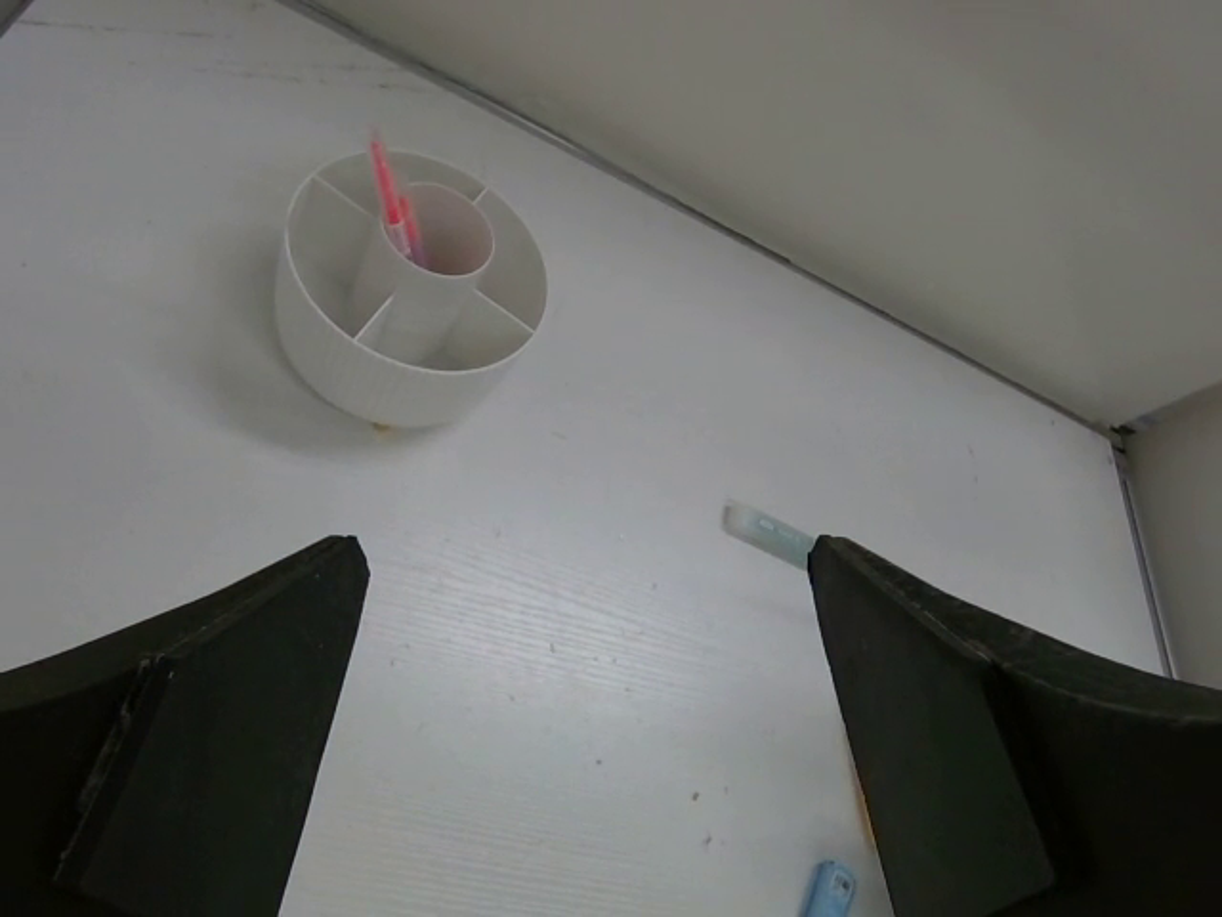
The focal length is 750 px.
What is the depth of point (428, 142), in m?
0.574
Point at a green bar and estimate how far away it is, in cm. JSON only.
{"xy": [768, 533], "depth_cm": 57.3}
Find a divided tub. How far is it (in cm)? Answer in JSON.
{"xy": [342, 363], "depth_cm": 39.4}
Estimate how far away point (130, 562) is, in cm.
37.5
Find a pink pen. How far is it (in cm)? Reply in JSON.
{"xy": [390, 190], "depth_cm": 37.7}
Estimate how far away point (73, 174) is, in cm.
43.5
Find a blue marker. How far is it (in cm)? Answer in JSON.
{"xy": [827, 887], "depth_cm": 47.8}
